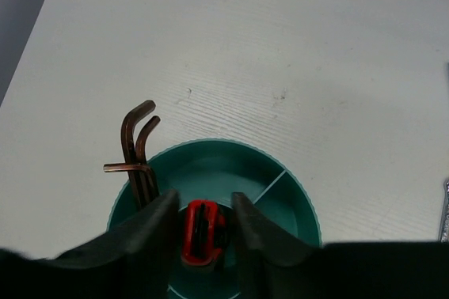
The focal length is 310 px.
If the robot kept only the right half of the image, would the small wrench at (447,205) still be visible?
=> yes
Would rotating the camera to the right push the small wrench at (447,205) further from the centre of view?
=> no
